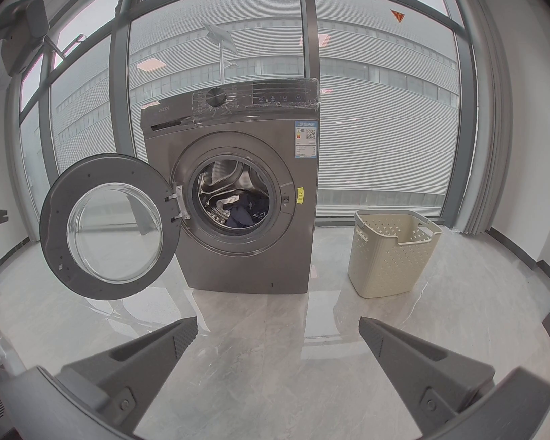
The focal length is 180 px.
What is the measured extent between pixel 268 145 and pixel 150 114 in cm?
41.5

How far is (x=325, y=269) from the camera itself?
3.043ft

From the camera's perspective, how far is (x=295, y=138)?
493mm

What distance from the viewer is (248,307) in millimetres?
714

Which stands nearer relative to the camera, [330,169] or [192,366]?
[192,366]

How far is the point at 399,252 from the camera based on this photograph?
0.589 m

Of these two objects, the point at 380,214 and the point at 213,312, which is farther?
the point at 380,214

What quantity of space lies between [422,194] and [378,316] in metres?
1.352

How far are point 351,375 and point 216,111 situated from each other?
0.935 metres

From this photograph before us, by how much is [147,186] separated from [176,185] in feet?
0.393

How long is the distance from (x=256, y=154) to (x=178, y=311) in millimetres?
747

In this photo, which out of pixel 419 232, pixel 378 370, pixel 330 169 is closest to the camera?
pixel 378 370

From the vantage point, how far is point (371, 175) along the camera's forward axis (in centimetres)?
127.8

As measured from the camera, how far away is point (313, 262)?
0.994 meters

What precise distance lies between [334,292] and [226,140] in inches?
30.81

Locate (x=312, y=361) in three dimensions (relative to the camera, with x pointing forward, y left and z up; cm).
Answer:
(48.1, -13.2, -48.4)

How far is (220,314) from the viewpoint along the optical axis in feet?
2.214

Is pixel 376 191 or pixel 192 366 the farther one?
pixel 376 191

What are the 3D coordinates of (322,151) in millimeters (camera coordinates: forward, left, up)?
(1205, -343, 501)

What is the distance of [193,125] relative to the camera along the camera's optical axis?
18.75 inches

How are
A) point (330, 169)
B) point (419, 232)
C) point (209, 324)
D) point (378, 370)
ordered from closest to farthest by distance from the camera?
point (378, 370), point (209, 324), point (419, 232), point (330, 169)

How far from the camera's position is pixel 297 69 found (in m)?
0.990

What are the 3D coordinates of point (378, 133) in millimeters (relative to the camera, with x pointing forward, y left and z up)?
(1129, -774, 660)
